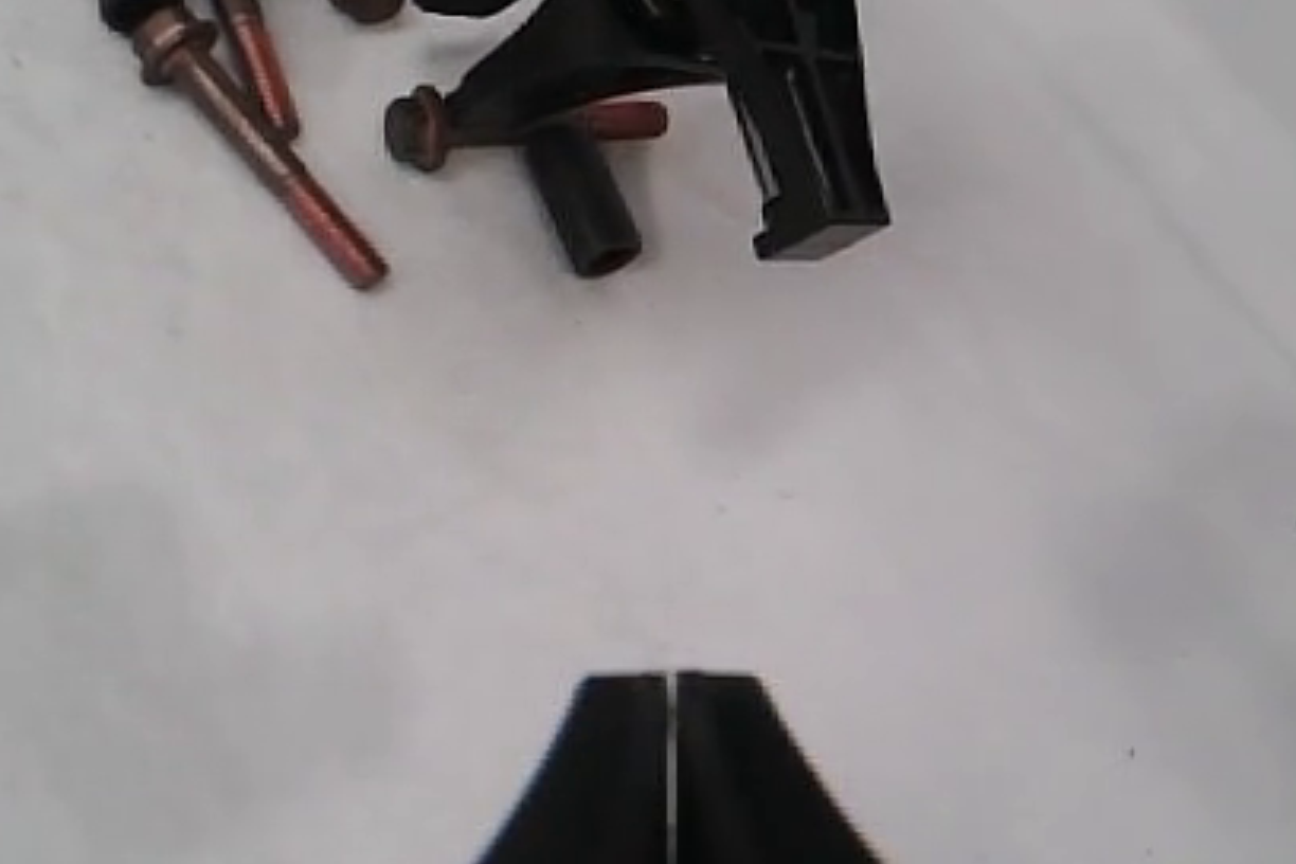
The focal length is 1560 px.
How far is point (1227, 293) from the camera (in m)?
0.470
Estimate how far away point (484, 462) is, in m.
0.344
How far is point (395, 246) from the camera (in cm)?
35.8
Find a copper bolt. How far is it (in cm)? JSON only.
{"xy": [176, 46], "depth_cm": 34.1}
